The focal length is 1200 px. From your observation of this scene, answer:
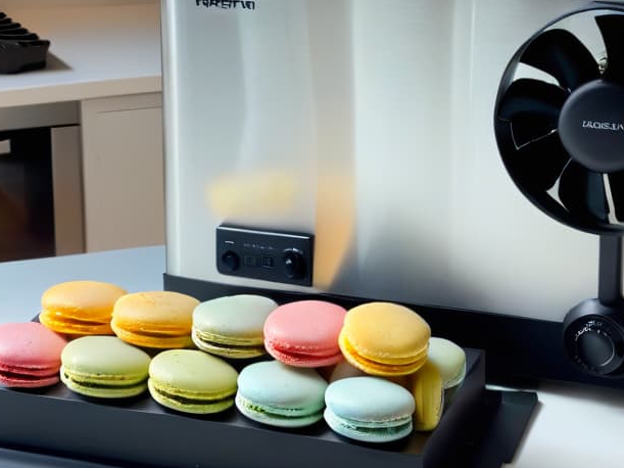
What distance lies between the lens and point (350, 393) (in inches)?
29.4

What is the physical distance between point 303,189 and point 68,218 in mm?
1172

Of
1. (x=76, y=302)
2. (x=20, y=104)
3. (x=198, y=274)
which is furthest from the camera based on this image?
(x=20, y=104)

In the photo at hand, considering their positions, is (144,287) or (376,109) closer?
(376,109)

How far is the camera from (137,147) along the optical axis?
2.04 meters

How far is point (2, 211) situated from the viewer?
205 cm

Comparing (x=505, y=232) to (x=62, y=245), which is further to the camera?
(x=62, y=245)

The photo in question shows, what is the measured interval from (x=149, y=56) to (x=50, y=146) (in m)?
0.24

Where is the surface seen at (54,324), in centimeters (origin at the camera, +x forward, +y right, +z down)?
(86, -18, 6)

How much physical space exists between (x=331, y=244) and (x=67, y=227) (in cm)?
118

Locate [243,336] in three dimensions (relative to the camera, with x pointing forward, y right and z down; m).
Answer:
(0.81, -0.05, 0.07)

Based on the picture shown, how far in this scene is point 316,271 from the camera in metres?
0.98

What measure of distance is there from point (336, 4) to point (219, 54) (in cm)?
11

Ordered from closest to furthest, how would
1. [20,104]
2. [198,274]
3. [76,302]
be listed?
1. [76,302]
2. [198,274]
3. [20,104]

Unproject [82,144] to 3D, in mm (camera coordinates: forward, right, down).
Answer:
(2010, -382, -149)

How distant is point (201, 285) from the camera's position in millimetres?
1027

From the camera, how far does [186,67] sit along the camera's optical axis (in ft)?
3.20

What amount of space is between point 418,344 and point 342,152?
0.74ft

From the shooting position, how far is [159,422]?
2.61 ft

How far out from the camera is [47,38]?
2.28 meters

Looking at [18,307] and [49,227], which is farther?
[49,227]

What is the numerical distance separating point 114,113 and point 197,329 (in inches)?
47.8

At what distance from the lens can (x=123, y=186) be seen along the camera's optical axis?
6.76 ft
